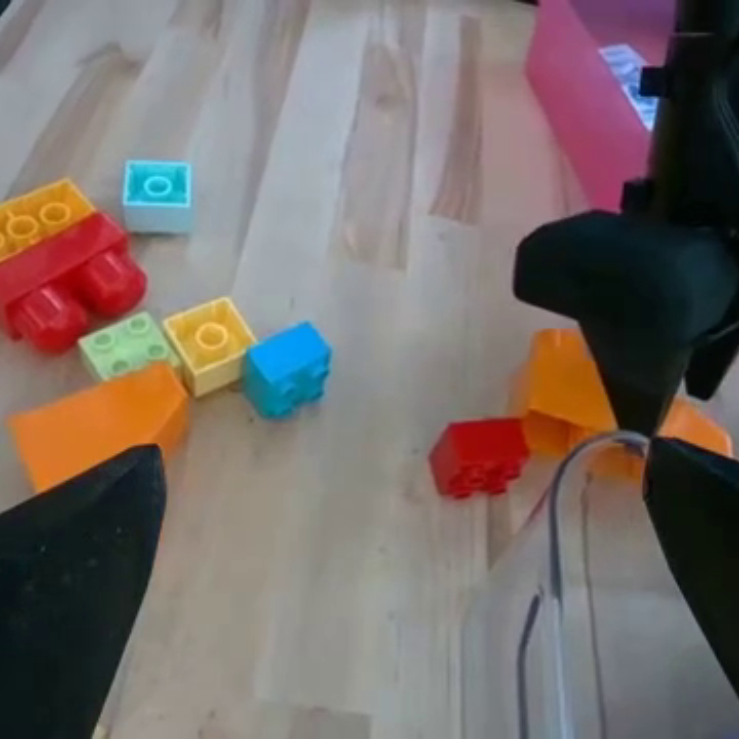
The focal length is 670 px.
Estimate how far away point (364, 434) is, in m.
0.302
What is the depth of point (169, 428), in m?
0.260
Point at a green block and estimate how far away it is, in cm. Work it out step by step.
Position in the image: (122, 347)
Edge pixels: (88, 367), (165, 338)
Size in pixels = √((165 - 88)² + (367 - 338)²) = 82 px
True size ≈ 3.3 cm
Depth = focal length · true size / size in pixels = 670 · 3.3 / 82 = 27.0 cm
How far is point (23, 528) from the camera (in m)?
0.075
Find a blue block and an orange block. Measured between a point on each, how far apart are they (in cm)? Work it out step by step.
Blue block: at (286, 366), depth ≈ 27.7 cm
Orange block: at (126, 413), depth ≈ 25.3 cm
Difference across the image ≈ 6.1 cm
Depth difference = 27.7 - 25.3 = 2.4 cm
Distance = √(difference across the image² + depth difference²) = √(6.1² + 2.4²) = 6.6 cm
